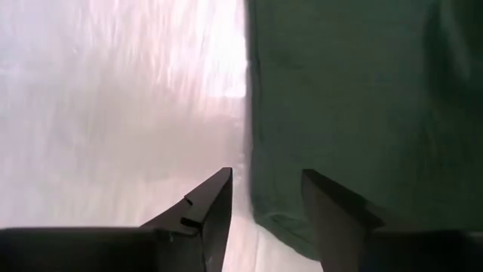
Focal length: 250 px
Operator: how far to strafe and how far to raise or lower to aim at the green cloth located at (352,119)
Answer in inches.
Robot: 2.8 in right / 0.1 in up
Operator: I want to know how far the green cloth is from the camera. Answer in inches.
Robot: 7.2 in
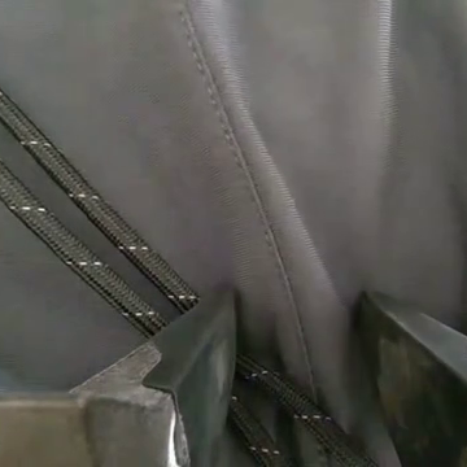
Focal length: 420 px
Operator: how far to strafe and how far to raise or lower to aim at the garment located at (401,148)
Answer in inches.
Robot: 1.1 in right / 1.6 in up
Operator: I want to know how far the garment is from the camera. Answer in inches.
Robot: 4.2 in
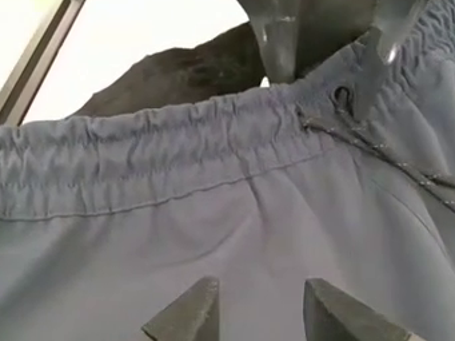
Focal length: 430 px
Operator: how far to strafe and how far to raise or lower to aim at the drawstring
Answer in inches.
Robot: 2.6 in right / 0.6 in up
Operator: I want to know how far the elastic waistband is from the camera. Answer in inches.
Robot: 7.9 in
